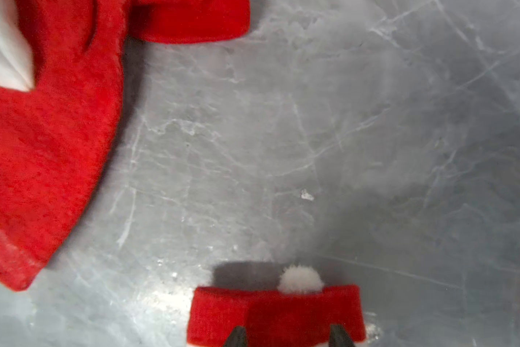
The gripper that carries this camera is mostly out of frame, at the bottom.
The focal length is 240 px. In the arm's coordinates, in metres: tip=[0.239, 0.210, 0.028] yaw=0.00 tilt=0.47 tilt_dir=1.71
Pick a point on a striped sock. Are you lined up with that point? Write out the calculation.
Striped sock: at (276, 308)
Where the gripper would land: (283, 330)
Offset right in the image ≈ -0.003 m
Offset up in the image ≈ 0.009 m
Image right, in the arm's axes = (cos(yaw), sin(yaw)) = (cos(0.00), sin(0.00)) = (1.000, 0.000)
Image up, in the arm's axes = (-sin(yaw), cos(yaw)) = (0.000, 1.000)
Move = offset right * image right + offset up * image up = -0.003 * (1.000, 0.000) + 0.009 * (0.000, 1.000) = (-0.003, 0.009) m
New position = tip + move = (0.239, 0.210) + (-0.003, 0.009) = (0.236, 0.219) m
Length of the move = sqrt((-0.003)^2 + 0.009^2) = 0.009 m
Lined up (within 0.02 m)? 0.009 < 0.02, so yes
